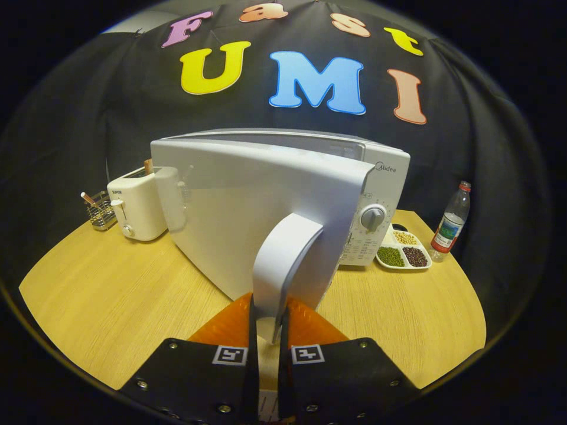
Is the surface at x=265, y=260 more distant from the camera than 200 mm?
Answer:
nope
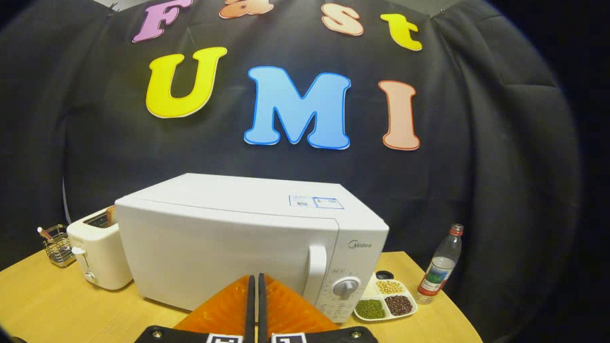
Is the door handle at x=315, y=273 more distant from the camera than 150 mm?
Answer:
yep
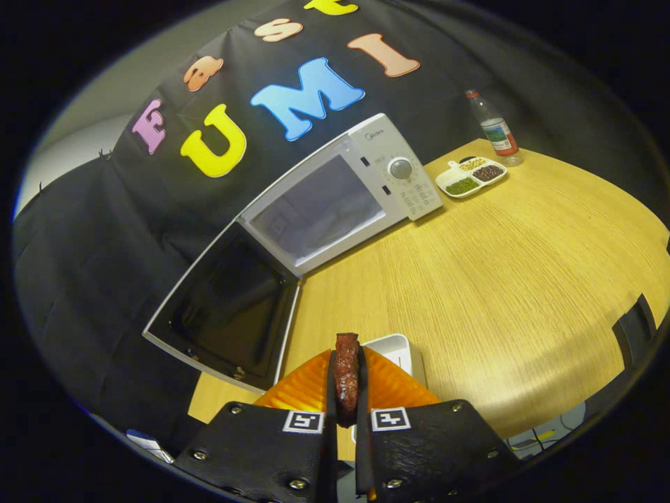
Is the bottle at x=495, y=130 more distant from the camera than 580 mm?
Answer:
nope
